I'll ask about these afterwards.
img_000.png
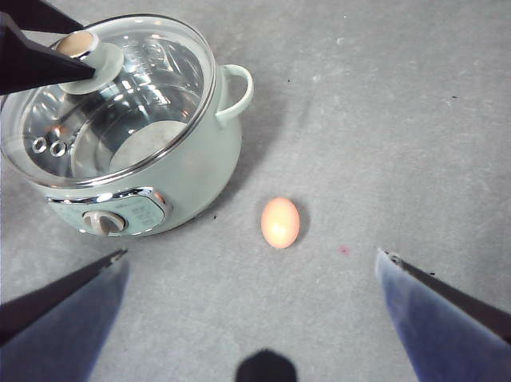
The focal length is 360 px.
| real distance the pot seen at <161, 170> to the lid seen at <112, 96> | 6.9 inches |
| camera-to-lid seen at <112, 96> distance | 17.8 inches |
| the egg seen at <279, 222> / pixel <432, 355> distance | 11.3 inches |
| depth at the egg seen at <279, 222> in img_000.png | 15.2 inches |
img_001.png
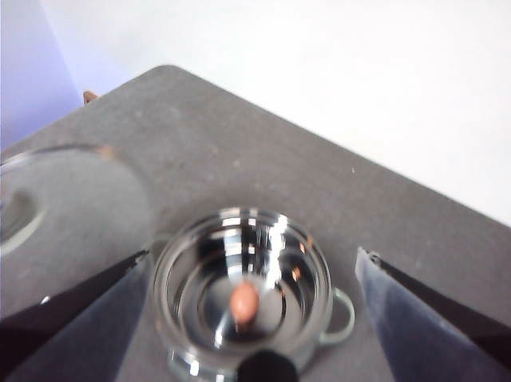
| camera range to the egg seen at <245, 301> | 19.7 inches |
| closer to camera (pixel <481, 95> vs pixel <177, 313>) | pixel <177, 313> |
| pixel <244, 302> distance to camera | 19.7 inches |
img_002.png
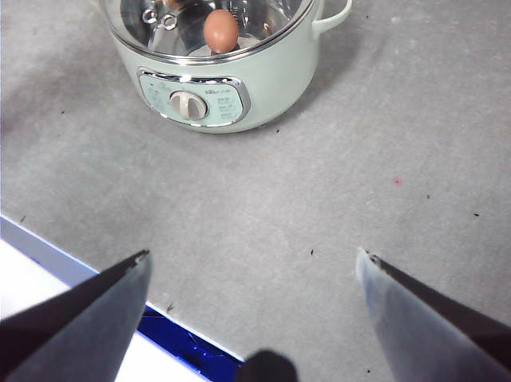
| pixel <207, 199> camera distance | 16.9 inches |
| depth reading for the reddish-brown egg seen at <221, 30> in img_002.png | 16.7 inches |
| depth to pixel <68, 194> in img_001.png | 28.6 inches |
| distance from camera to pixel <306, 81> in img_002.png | 17.4 inches |
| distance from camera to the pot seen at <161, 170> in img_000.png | 13.4 inches |
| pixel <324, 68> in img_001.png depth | 29.3 inches |
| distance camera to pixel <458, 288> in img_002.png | 14.4 inches |
